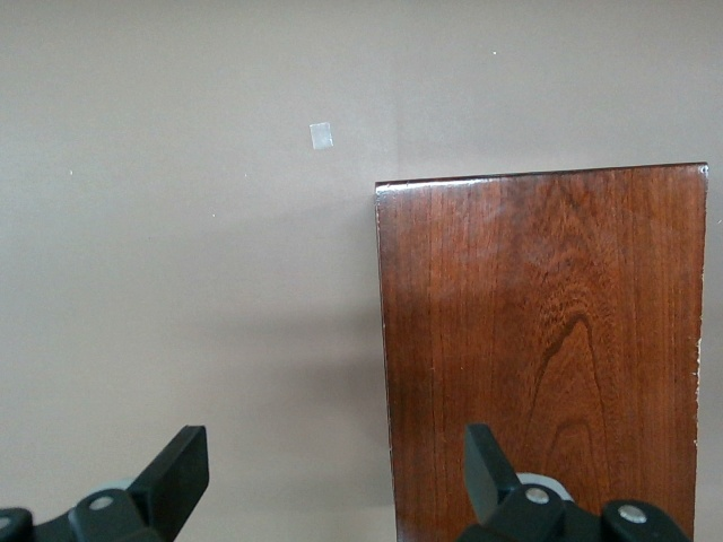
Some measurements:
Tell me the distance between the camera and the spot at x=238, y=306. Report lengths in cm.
About 56.0 cm.

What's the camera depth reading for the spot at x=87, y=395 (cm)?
About 57.6 cm.

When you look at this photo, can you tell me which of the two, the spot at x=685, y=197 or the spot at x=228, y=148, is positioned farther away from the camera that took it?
The spot at x=228, y=148.

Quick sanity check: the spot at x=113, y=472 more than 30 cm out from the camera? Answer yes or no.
Yes.

